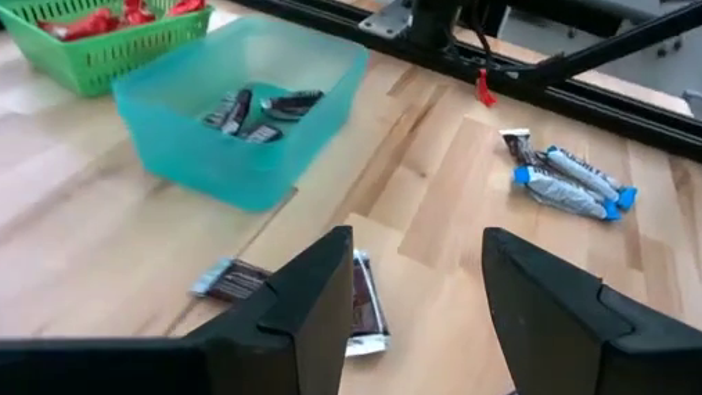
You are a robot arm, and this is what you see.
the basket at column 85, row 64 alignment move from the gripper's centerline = 24.8 cm to the left, 1.1 cm up
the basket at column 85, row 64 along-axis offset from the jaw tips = 26.7 cm
